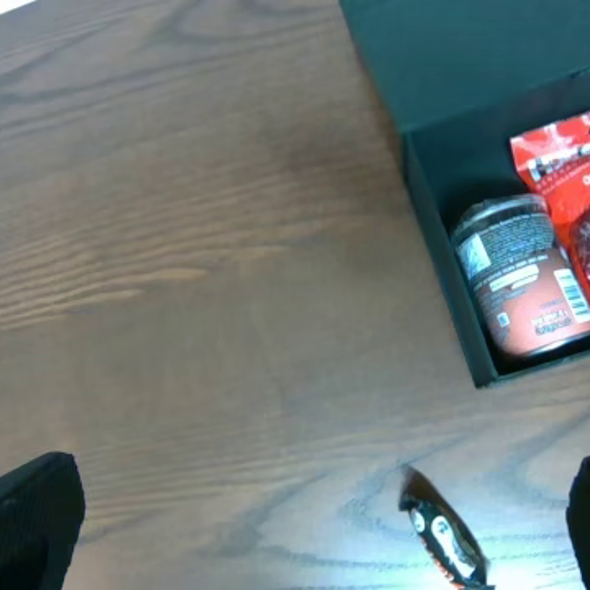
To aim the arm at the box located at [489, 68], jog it 120mm to the right and 51mm up.
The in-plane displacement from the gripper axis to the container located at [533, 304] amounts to 137mm to the right and 83mm down.
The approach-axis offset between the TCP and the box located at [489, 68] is 340mm.
